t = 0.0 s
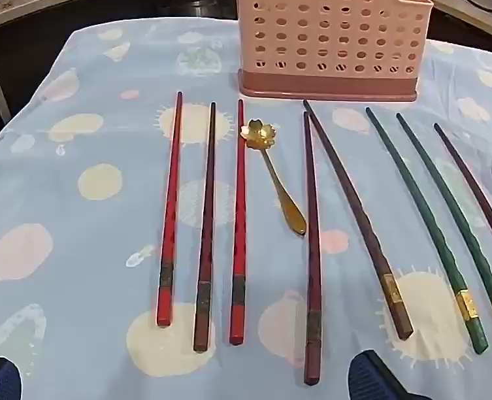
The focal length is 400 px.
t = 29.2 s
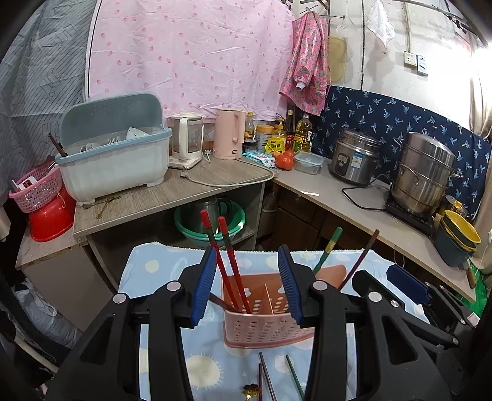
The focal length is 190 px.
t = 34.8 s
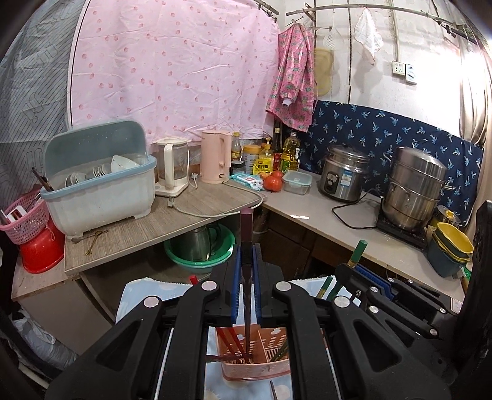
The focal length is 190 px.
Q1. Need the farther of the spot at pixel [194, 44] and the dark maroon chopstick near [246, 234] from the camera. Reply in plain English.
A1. The spot at pixel [194, 44] is more distant.

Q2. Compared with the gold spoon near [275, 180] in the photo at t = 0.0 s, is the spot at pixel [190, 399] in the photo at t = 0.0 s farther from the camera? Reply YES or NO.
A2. NO

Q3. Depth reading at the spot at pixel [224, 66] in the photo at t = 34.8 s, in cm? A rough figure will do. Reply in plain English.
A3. I'd say 81 centimeters.

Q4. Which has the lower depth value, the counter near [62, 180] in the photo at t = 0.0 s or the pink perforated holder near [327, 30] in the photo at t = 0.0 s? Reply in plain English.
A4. The counter is the nearer one.

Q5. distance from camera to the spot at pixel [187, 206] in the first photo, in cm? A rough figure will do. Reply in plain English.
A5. It's 26 centimeters away.

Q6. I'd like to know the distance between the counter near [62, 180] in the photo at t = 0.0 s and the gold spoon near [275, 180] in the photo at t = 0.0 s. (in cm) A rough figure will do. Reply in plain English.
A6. My estimate is 16 centimeters.

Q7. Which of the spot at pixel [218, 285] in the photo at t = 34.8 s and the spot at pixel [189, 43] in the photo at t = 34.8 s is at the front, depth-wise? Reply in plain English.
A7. the spot at pixel [218, 285] in the photo at t = 34.8 s

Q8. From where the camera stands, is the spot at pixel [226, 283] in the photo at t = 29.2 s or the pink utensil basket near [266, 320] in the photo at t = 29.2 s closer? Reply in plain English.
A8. the pink utensil basket near [266, 320] in the photo at t = 29.2 s

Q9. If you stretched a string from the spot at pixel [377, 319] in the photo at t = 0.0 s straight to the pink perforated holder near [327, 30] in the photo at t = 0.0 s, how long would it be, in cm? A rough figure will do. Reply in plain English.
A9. 25 centimeters

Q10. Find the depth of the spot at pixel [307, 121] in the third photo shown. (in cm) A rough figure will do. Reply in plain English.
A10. It's about 112 centimeters away.

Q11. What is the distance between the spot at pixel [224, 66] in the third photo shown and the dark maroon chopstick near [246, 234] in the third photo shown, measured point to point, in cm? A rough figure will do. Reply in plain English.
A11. Just about 101 centimeters.

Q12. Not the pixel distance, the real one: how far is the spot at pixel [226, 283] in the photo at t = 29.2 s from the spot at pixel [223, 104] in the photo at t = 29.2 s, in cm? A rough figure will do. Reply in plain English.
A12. My estimate is 92 centimeters.

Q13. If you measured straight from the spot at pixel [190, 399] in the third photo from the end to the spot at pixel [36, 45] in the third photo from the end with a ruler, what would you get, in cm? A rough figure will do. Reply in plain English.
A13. I get 68 centimeters.

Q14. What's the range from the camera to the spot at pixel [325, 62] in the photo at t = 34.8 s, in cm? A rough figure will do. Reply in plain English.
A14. 98 centimeters or so.

